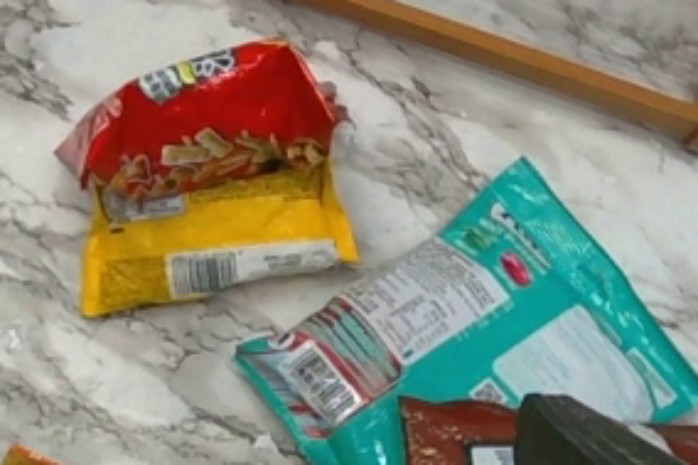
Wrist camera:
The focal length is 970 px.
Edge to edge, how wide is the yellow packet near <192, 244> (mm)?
43 millimeters

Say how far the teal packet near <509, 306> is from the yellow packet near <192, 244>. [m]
0.140 meters

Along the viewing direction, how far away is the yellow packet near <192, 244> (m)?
0.427 meters

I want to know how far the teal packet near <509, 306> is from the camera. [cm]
41.8 centimeters

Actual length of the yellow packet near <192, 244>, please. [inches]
4.7 inches

